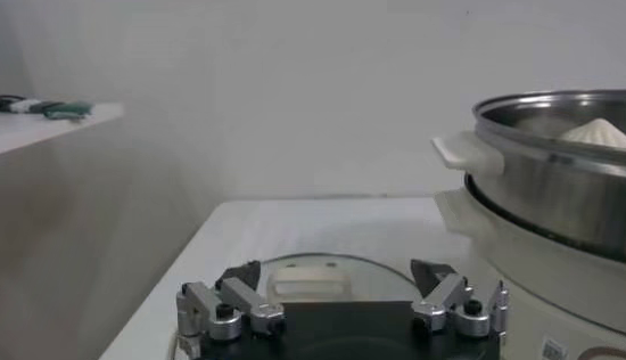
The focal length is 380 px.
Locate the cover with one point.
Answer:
[326, 266]

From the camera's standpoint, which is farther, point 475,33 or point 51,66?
point 51,66

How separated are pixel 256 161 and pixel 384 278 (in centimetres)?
35.6

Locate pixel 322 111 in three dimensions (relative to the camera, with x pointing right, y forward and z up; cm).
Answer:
(1.8, 67.6, 12.4)

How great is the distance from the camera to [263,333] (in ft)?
0.52

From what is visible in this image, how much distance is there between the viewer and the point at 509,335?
12.59 inches

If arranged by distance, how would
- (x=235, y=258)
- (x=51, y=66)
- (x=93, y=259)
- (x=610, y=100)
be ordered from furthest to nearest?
(x=93, y=259), (x=51, y=66), (x=235, y=258), (x=610, y=100)

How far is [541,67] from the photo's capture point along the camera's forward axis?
2.041 ft

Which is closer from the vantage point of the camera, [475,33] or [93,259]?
[475,33]

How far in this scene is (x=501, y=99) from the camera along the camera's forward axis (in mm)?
413

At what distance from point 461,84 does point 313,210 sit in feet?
1.11

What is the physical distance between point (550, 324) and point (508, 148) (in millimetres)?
138

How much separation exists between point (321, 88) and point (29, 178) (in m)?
0.63

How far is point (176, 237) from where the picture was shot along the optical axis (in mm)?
791

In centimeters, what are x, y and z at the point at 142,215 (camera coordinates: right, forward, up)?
(-35.3, 77.8, -7.4)

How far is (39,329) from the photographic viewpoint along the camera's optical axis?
91.0cm

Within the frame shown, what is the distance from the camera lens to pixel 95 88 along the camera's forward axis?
2.275 feet

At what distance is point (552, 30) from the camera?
600 mm
